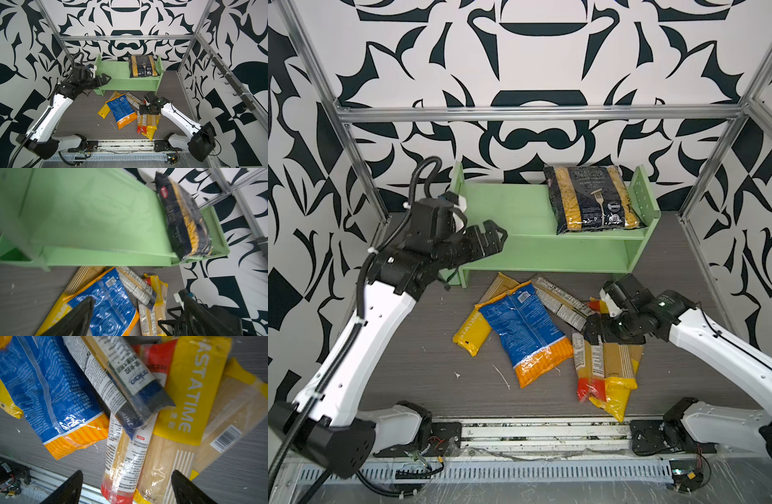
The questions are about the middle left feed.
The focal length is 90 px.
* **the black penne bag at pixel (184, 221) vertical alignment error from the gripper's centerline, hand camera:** 3.6 cm up.
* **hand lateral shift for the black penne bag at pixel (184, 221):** 12.5 cm right.
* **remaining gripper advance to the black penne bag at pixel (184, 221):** 18.5 cm.
